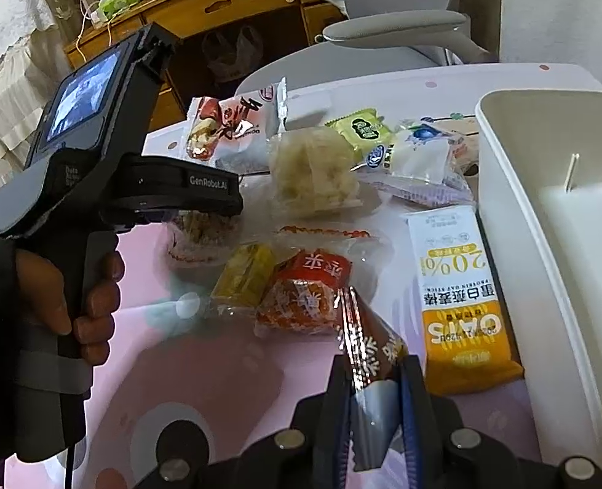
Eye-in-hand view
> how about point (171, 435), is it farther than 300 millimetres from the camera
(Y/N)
N.
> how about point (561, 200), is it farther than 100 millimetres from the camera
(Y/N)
Y.
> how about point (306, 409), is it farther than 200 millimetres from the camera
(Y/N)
N.
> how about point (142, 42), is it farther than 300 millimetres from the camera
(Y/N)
N.
